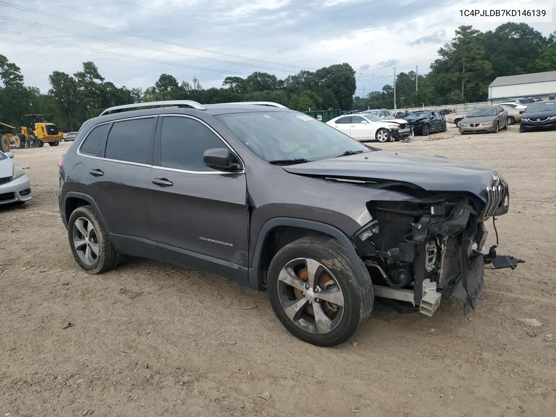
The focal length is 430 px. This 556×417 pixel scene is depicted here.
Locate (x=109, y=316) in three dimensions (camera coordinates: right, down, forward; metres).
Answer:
(-1.53, 0.98, 3.87)

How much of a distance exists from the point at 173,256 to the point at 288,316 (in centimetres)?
136

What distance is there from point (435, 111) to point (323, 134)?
2650 centimetres

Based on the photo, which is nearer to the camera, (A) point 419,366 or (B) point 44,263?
(A) point 419,366

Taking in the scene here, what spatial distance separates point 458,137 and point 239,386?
2224cm

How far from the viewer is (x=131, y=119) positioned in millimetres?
4461

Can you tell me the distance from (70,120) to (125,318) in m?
86.1

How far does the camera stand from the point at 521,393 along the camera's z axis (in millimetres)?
2605

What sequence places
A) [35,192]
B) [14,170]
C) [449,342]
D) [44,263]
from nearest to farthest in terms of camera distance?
[449,342], [44,263], [14,170], [35,192]

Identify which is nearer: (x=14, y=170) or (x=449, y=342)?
(x=449, y=342)

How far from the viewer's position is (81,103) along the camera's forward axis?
77.9 metres

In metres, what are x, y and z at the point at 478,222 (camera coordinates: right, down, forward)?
(1.53, 0.11, 3.26)

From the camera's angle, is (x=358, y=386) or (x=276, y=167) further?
(x=276, y=167)

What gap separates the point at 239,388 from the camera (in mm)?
2787

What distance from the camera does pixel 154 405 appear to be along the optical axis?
266 centimetres

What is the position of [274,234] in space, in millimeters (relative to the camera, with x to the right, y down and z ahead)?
(-29, 206, 3404)

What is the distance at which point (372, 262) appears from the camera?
3.08m

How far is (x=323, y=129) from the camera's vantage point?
4.45 metres

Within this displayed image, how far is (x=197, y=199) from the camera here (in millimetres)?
3660

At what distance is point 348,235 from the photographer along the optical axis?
2.90 m

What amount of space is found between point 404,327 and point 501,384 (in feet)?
2.82

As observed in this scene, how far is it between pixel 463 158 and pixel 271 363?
38.8 feet

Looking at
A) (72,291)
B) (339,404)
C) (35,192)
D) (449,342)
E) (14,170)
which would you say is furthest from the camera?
(35,192)
